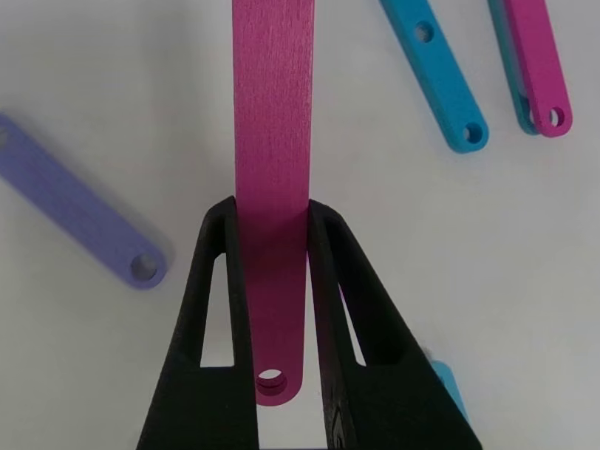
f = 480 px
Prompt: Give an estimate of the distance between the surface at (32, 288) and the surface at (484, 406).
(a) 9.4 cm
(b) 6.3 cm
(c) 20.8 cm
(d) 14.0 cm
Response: (c)

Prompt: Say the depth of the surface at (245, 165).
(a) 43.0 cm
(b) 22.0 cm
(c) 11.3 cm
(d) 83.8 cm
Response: (c)

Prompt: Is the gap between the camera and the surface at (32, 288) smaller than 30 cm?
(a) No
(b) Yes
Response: (b)

